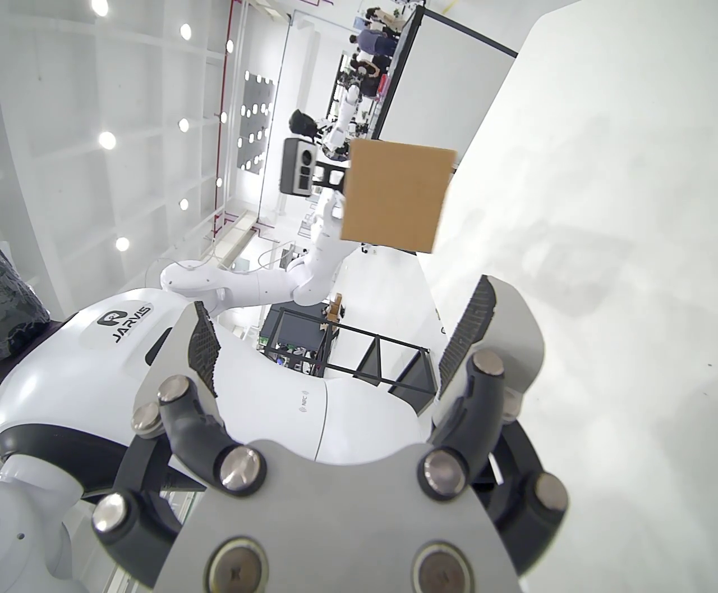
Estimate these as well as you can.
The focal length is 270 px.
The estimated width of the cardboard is 8 centimeters.
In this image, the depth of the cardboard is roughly 22 centimeters.
